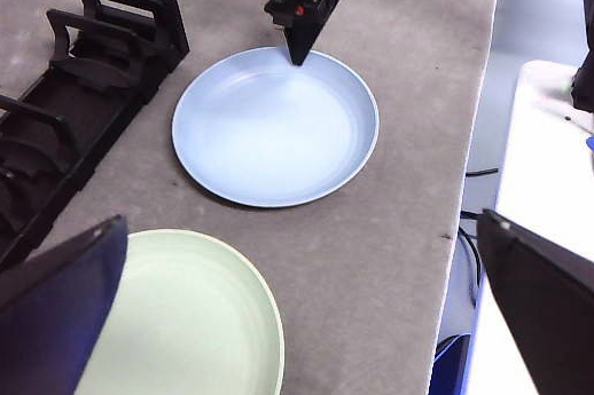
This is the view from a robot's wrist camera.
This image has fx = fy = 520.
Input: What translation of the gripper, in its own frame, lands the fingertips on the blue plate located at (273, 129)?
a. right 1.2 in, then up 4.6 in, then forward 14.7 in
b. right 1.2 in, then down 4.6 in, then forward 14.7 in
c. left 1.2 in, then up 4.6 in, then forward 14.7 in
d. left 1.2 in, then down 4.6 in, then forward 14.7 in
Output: d
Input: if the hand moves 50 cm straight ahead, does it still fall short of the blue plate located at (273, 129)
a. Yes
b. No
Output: b
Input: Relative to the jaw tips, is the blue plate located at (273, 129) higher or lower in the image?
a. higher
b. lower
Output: a
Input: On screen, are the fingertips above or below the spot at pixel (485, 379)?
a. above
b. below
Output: a
